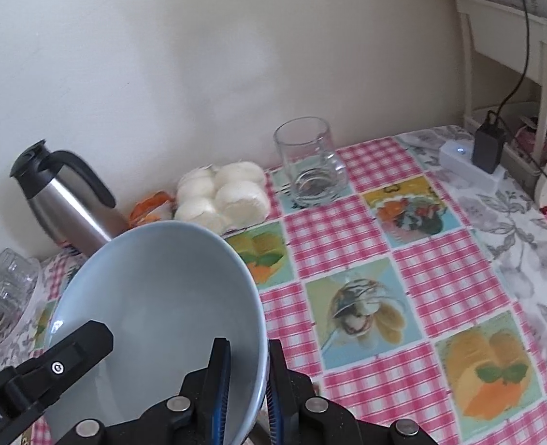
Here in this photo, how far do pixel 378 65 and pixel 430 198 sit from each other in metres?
0.273

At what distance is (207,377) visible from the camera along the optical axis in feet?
0.274

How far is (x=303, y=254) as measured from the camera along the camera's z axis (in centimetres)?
40.1

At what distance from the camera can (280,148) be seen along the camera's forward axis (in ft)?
1.339

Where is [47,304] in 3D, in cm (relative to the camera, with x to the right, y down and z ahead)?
(-49.7, 16.2, 49.7)

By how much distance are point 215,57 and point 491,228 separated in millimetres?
500

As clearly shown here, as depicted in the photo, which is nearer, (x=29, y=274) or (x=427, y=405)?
(x=427, y=405)

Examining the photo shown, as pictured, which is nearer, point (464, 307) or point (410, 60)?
point (464, 307)

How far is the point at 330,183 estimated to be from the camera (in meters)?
0.441

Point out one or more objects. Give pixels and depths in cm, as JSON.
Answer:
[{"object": "power strip", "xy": [464, 161], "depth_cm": 40.6}, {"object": "light blue bowl", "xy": [160, 305], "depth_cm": 13.5}]

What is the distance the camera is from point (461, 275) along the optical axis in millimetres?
313

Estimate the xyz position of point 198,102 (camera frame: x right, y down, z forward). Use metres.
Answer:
(-0.127, -0.219, 0.494)

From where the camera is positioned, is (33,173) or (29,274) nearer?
(33,173)

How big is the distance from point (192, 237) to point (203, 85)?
0.438 meters

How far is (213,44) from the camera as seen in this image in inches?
16.88

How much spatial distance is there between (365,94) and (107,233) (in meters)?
0.541

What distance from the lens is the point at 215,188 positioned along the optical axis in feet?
1.517

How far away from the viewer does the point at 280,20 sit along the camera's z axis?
0.417 meters
